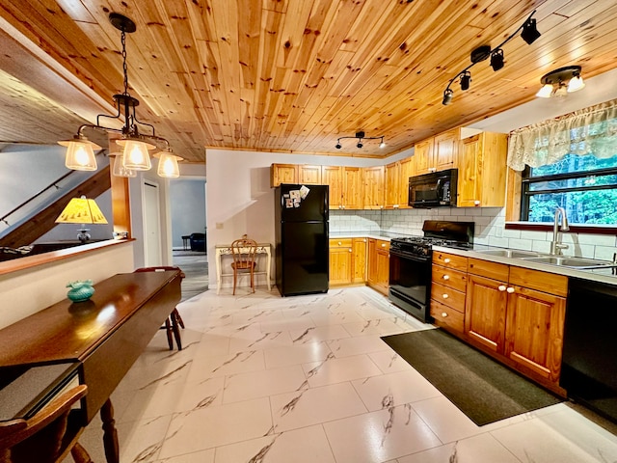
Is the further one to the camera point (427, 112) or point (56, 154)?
point (56, 154)

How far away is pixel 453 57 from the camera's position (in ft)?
6.41

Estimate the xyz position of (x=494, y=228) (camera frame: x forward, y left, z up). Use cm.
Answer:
(303, -215, 4)

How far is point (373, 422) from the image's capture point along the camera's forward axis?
5.57ft

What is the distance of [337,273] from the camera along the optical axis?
4555mm

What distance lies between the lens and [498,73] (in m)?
2.19

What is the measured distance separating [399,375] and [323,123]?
2924 mm

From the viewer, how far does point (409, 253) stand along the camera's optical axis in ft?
11.2

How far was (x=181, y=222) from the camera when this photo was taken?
373 inches

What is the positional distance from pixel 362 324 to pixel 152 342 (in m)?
2.32

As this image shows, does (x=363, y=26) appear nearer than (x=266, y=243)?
Yes

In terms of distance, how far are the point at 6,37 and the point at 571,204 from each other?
4452mm

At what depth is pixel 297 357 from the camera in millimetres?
2457

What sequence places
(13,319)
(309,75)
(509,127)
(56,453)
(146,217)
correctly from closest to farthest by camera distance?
(56,453) < (13,319) < (309,75) < (509,127) < (146,217)

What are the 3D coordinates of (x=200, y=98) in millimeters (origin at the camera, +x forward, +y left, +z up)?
(2631, 1093, 1336)

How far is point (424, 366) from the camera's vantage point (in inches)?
91.3

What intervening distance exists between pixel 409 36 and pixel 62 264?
2.92m

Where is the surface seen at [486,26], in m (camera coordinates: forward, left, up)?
(1.63, -1.11, 1.28)

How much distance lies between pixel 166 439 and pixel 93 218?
7.47 ft

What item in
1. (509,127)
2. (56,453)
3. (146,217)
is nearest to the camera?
(56,453)

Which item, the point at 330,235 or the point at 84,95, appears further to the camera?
the point at 330,235

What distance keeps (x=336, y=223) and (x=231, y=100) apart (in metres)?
3.01

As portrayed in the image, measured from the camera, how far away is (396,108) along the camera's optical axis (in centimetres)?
291
